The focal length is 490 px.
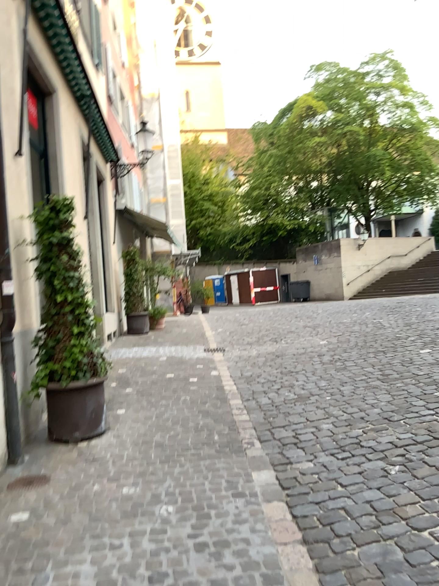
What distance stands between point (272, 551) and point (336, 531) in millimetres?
383

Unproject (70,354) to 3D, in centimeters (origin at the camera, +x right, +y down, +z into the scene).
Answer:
(-131, 55, 425)

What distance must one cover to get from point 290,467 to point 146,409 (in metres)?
1.95

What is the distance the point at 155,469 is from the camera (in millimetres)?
3510

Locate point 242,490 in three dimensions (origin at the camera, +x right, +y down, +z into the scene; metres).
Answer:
(0.14, 1.27, 3.12)

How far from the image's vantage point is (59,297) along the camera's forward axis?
4.32 m

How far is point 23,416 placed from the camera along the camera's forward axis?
4.34m

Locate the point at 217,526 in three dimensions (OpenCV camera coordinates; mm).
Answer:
(-18, 1303, 2697)

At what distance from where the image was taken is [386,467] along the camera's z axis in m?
3.26

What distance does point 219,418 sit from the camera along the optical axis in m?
4.60

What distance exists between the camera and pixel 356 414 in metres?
4.42

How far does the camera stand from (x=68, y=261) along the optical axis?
4398mm

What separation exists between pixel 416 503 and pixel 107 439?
8.24 feet

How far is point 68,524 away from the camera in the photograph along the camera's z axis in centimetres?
280

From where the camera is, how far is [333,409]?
4617mm

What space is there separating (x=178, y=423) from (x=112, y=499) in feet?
4.74

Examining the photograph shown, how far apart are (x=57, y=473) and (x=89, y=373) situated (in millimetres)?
1013
